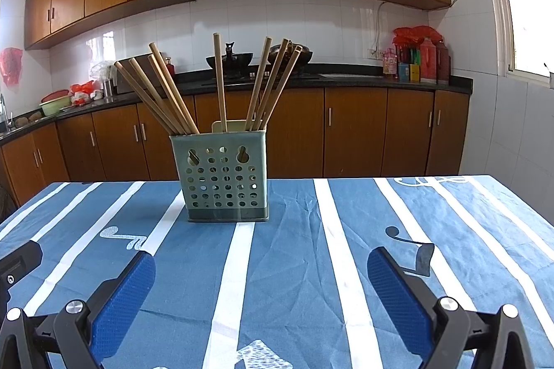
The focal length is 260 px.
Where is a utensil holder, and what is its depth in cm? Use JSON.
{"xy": [222, 169], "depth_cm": 36.2}
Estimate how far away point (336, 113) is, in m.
1.473
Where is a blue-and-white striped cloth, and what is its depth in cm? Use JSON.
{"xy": [261, 336], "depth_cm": 21.4}
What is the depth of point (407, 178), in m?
0.512
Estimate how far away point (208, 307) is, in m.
0.248
